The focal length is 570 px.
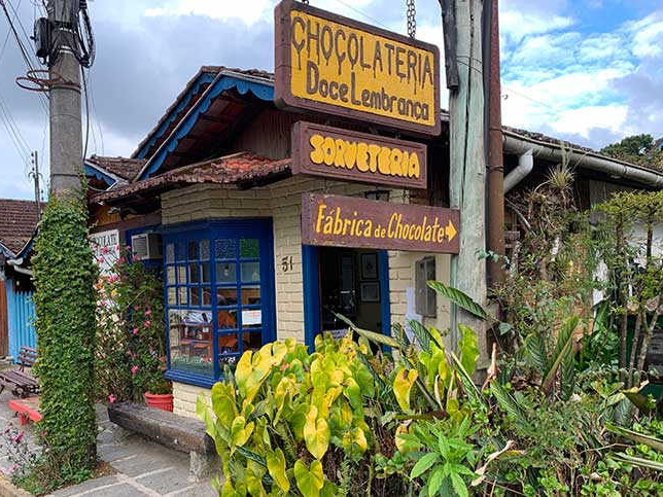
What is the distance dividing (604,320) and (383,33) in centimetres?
246

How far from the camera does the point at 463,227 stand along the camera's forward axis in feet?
11.7

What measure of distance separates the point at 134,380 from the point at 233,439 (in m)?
4.62

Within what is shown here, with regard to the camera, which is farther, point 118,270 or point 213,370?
point 118,270

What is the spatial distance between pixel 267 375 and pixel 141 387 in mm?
4616

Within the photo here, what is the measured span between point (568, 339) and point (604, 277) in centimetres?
154

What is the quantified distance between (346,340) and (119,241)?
5.81 m

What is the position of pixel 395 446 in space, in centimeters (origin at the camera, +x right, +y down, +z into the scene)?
(34, 105, 305)

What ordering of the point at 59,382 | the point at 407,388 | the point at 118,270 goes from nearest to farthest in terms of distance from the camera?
the point at 407,388, the point at 59,382, the point at 118,270

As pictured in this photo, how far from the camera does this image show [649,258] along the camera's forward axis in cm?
371

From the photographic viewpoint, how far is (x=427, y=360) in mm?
3220

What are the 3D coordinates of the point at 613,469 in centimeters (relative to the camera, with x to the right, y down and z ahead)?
(125, 98, 256)

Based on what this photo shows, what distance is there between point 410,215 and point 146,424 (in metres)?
4.24

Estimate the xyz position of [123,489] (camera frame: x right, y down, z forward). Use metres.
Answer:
(-1.92, 2.22, 5.28)

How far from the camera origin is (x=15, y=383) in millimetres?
8678

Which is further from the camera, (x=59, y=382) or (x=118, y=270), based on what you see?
(x=118, y=270)

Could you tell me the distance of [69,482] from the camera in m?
5.40

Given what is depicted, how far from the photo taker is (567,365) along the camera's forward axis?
10.1 ft

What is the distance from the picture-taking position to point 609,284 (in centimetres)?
376

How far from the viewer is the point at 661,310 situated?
3.79 meters

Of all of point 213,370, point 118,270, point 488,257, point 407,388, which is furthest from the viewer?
point 118,270

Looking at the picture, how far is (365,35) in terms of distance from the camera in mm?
3290

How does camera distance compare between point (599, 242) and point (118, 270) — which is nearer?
point (599, 242)
